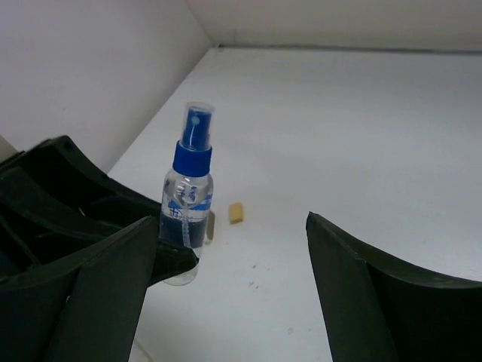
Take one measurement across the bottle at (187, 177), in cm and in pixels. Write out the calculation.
Actual span ≈ 2.9 cm
Edge pixels: (167, 174), (213, 182)
Span in pixels = √((213 - 167)² + (182 - 174)²) = 47 px
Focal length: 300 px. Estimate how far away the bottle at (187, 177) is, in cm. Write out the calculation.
Distance = focal length × actual span / span in pixels = 300 × 2.9 / 47 = 18.5 cm
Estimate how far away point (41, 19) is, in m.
0.639
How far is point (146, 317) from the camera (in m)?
0.505
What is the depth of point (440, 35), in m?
0.530
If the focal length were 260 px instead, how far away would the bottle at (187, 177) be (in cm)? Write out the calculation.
Distance = focal length × actual span / span in pixels = 260 × 2.9 / 47 = 16.0 cm
